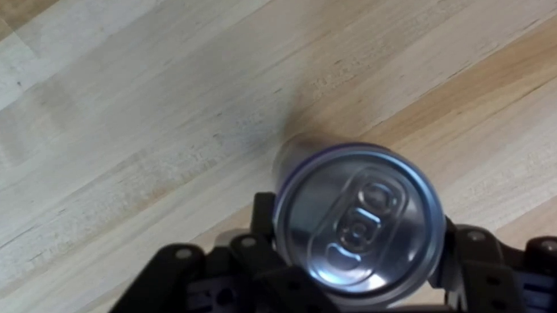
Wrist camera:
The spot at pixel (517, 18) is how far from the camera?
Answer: 264 millimeters.
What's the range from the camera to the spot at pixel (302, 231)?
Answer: 135 millimeters.
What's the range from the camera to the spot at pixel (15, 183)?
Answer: 264 millimeters.
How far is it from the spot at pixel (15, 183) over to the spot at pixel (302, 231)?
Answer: 220 millimeters.
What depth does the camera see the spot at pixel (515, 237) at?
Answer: 274 millimeters.
